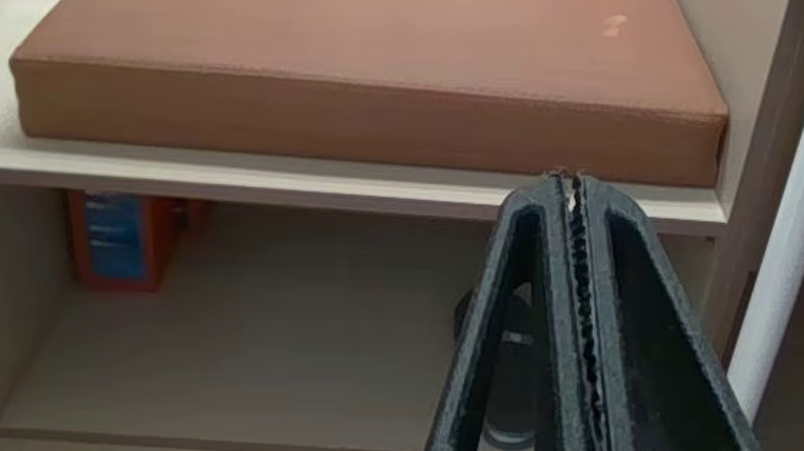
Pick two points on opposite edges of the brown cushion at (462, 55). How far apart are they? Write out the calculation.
Physical span ≈ 68.2 cm
Edge pixels: (39, 23), (711, 75)
Span in the image = √((711 − 39)² + (75 − 23)²) = 674 px
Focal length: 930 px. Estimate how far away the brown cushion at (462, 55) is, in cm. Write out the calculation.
Depth = focal length × physical span / span in the image = 930 × 68.2 / 674 = 94.1 cm
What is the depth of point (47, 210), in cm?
115.6
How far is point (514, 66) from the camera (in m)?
0.935
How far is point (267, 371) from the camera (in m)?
1.189
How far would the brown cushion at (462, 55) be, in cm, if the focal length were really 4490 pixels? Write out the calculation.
Depth = focal length × physical span / span in the image = 4490 × 68.2 / 674 = 454.3 cm
